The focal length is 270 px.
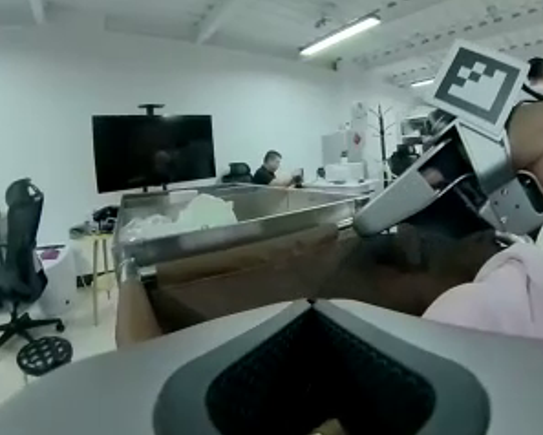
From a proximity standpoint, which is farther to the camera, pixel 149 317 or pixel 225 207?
pixel 225 207

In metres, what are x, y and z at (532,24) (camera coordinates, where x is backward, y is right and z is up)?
(-2.099, 3.519, 2.465)

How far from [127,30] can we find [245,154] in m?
2.102

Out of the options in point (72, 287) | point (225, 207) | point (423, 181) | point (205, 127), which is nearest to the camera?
point (423, 181)

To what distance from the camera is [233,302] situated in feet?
1.182

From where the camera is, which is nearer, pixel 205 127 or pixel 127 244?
pixel 127 244

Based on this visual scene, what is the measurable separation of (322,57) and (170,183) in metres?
3.352

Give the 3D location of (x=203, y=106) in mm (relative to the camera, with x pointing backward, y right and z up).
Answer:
(-3190, -863, 1329)

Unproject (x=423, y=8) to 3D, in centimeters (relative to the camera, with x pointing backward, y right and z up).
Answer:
(-214.3, 162.8, 224.8)

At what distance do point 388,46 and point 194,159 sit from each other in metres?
3.582

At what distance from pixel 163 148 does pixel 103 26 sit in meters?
1.576

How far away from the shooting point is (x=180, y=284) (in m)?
0.341

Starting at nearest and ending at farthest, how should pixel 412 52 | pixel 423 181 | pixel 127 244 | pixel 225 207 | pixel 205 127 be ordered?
1. pixel 423 181
2. pixel 127 244
3. pixel 225 207
4. pixel 205 127
5. pixel 412 52

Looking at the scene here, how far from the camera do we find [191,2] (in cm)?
232.9

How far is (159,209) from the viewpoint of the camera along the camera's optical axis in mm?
700

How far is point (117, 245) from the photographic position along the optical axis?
33.7 cm

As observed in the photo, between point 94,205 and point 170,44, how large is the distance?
6.603 feet

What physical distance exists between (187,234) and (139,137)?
2533mm

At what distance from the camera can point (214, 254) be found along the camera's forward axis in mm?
363

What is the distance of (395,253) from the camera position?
1.390 ft

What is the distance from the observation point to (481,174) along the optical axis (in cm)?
16.3

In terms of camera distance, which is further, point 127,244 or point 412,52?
point 412,52

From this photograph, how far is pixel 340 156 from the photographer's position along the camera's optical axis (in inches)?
146.87
